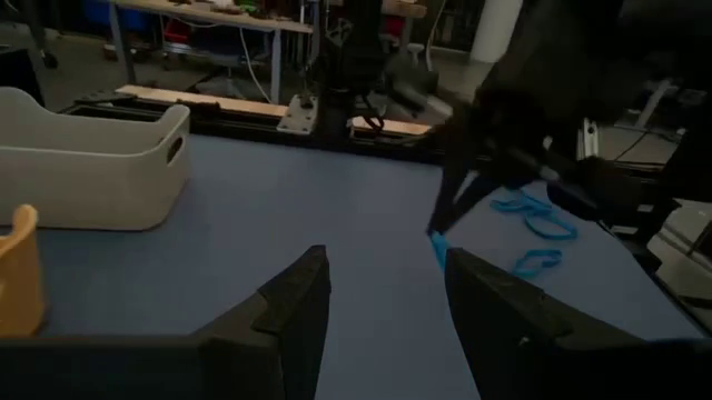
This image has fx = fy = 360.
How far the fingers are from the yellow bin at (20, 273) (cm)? 22.5 centimetres
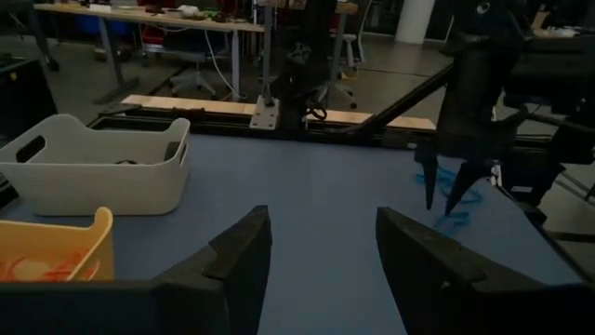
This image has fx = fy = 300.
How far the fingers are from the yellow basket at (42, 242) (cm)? 33.2 centimetres
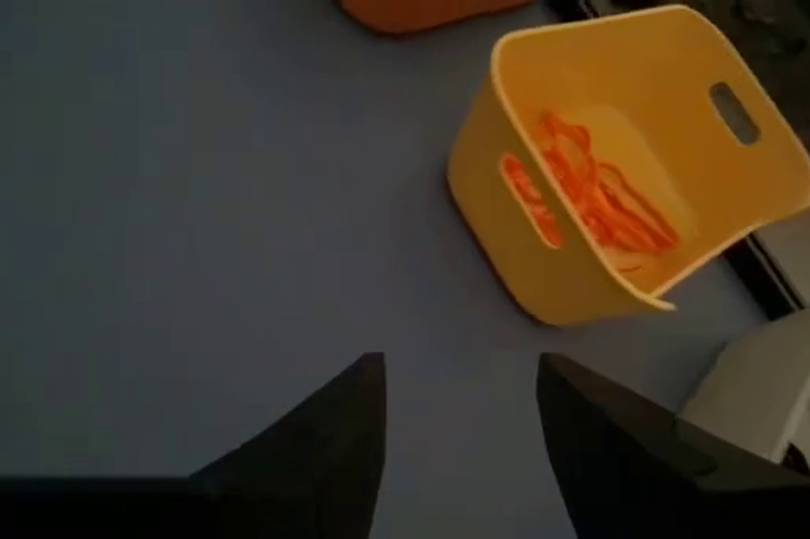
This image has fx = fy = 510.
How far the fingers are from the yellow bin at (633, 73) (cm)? 30.6 centimetres
